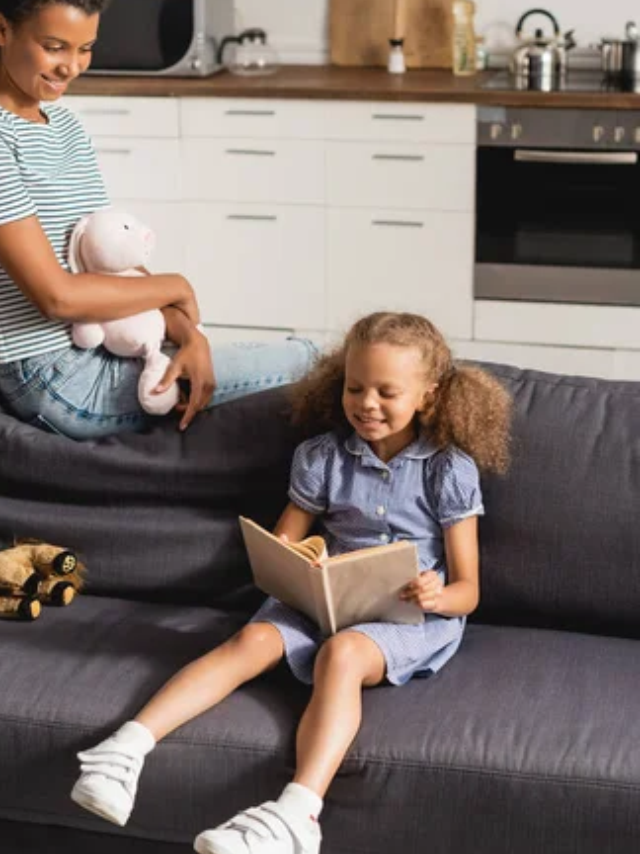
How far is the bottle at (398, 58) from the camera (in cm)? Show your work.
Opposite edges: (397, 38), (396, 75)
Real size ≈ 11.8 cm
Apparent size = √((397 - 396)² + (75 - 38)²) = 37 px
Focal length ≈ 1680 px
Depth = focal length · real size / apparent size = 1680 · 11.8 / 37 = 535.8 cm
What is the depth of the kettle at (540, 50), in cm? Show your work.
Opposite edges: (543, 8), (543, 92)
Real size ≈ 24.9 cm
Apparent size = 92 - 8 = 84 px
Depth = focal length · real size / apparent size = 1680 · 24.9 / 84 = 498.0 cm
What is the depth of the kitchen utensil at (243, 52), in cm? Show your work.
Opposite edges: (218, 53), (272, 53)
Real size ≈ 17.5 cm
Apparent size = 272 - 218 = 54 px
Depth = focal length · real size / apparent size = 1680 · 17.5 / 54 = 544.4 cm
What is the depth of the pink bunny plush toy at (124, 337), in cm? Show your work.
Opposite edges: (112, 208), (149, 415)
Real size ≈ 35.7 cm
Apparent size = √((149 - 112)² + (415 - 208)²) = 210 px
Depth = focal length · real size / apparent size = 1680 · 35.7 / 210 = 285.6 cm
